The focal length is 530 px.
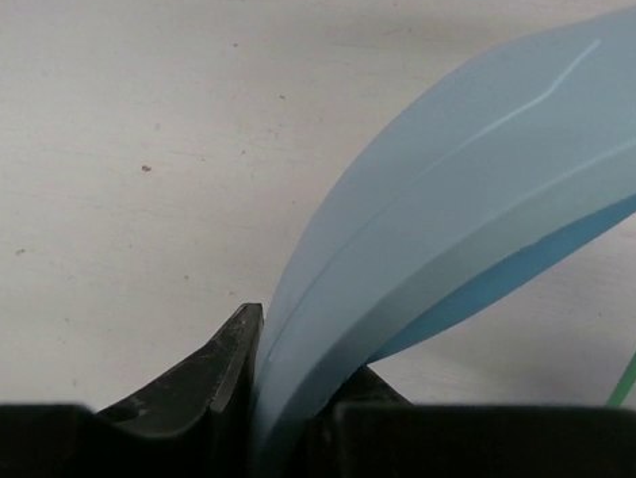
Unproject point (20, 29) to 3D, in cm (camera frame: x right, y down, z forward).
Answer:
(-21.6, -15.3, 38.3)

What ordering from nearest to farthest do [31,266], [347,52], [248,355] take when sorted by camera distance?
[248,355], [347,52], [31,266]

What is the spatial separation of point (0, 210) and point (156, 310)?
0.479 ft

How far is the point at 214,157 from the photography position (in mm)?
355

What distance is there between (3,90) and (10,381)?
0.716ft

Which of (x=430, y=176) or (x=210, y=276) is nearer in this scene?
(x=430, y=176)

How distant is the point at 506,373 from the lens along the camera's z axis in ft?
1.050

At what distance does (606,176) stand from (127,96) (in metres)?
0.360

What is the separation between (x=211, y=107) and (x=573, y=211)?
1.054 feet

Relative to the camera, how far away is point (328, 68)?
33.9 cm

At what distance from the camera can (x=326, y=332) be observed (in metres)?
0.073

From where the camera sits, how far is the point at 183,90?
35.9 centimetres

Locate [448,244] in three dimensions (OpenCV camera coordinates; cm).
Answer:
(1.6, 0.1, 6.6)

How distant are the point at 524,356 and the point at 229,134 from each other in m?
0.232

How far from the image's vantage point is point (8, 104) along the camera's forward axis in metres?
0.387

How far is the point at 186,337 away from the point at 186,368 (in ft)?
0.913

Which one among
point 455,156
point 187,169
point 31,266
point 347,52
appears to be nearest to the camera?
point 455,156

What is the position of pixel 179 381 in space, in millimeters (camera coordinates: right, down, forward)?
(-24, 24, 90)

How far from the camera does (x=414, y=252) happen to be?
0.225ft

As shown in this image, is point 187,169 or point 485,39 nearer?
point 485,39

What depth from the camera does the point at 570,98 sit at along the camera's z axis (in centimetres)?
6.9

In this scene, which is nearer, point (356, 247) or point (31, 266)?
point (356, 247)

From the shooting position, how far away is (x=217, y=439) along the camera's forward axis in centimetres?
7.5
